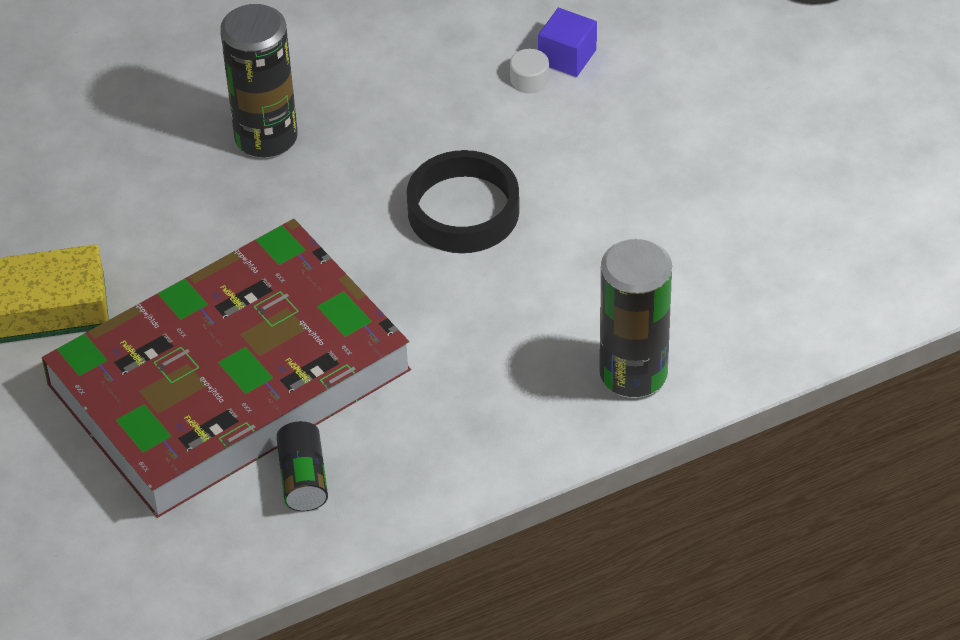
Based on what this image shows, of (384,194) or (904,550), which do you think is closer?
(384,194)

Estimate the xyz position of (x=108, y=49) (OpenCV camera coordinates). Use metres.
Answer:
(-0.320, -0.233, 2.492)

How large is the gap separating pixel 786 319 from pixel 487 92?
0.346 m

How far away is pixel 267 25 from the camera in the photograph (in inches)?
91.16

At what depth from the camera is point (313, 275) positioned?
2.277 m

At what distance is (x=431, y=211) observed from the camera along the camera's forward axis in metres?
2.364

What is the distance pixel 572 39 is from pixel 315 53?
224 mm

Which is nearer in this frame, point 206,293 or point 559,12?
point 206,293

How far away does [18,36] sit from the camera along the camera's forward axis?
250.4 centimetres

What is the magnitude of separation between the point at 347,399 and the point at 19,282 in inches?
10.99

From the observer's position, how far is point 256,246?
229.7 centimetres

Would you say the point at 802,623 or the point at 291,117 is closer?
the point at 291,117

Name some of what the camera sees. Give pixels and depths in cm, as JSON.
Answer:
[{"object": "cylinder", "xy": [529, 70], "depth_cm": 243.3}, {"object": "block", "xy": [568, 41], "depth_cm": 243.2}]

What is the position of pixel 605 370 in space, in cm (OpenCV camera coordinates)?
(9.6, 3.9, 222.5)

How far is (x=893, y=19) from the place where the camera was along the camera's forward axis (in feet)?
8.174

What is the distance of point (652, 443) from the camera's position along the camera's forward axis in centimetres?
220.8

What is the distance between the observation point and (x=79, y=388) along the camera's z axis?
221.0 cm

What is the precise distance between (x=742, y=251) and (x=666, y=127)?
149 millimetres
